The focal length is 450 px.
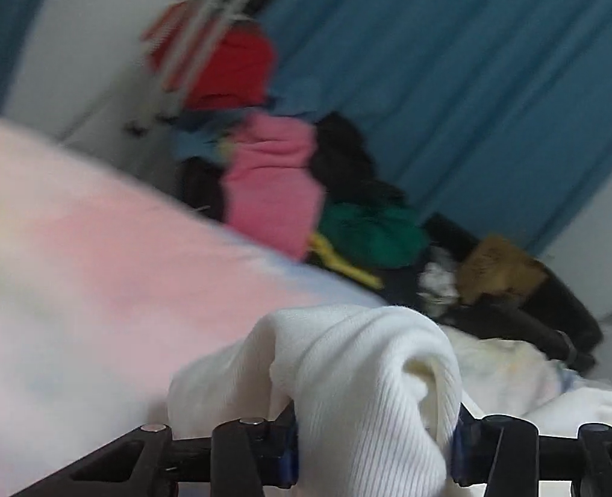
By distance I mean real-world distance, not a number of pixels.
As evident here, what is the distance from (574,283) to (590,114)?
0.824 meters

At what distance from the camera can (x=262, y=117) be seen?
4.697ft

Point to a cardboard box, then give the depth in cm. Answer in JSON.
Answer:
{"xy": [499, 267], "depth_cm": 169.6}

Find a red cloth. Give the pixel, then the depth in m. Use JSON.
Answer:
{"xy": [232, 64], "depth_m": 1.222}

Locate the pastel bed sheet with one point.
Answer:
[40,306]

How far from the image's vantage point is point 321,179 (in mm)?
1452

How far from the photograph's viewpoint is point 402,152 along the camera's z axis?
1.757 m

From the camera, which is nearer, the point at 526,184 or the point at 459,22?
the point at 459,22

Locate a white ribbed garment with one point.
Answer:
(371, 389)

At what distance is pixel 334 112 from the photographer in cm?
161.0

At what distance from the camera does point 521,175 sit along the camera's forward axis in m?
1.852

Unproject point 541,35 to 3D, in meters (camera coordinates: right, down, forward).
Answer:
(0.931, -0.918, 1.544)

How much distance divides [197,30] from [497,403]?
1091mm

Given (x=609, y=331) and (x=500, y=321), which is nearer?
(x=500, y=321)

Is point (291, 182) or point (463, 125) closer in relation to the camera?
point (291, 182)

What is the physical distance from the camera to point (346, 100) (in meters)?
1.618

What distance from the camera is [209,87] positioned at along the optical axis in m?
1.229

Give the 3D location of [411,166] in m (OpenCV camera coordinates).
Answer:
(0.419, -0.337, 1.782)

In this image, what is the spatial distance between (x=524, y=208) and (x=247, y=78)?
1409mm

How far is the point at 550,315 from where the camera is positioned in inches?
66.24

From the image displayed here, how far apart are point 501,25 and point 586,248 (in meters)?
1.144
